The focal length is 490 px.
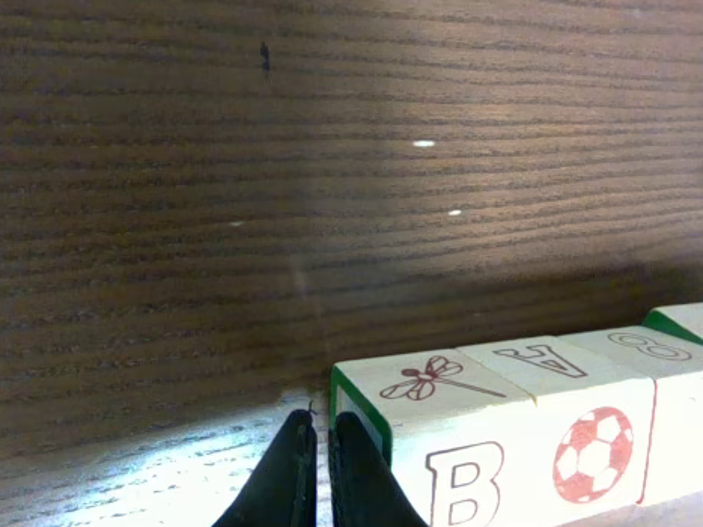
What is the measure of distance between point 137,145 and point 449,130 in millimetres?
65

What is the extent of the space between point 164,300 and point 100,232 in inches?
0.66

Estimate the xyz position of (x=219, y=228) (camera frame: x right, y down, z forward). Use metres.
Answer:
(-0.025, -0.007, 0.092)

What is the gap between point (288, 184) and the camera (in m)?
0.10

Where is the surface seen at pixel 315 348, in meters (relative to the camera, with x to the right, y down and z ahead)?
(-0.008, 0.018, 0.106)

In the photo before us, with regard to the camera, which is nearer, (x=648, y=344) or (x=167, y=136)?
(x=167, y=136)

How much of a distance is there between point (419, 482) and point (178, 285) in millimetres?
57

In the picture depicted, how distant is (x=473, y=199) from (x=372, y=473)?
2.76 inches

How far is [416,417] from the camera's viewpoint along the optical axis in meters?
0.09

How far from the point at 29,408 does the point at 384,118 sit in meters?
0.09

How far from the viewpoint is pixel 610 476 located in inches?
4.08

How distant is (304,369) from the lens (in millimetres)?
105

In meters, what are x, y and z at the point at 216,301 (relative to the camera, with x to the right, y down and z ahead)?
(-0.027, 0.008, 0.095)

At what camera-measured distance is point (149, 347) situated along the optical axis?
0.298ft

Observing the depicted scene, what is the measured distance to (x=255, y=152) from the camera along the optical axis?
9.3cm

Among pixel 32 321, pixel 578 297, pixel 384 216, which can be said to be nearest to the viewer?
pixel 32 321

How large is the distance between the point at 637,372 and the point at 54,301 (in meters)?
0.12

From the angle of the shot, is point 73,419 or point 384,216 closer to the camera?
point 73,419

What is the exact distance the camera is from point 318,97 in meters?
0.10

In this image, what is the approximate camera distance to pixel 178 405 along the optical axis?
0.10m

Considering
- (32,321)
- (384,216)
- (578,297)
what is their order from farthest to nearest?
(578,297) → (384,216) → (32,321)

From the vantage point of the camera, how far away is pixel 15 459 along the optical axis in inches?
3.31
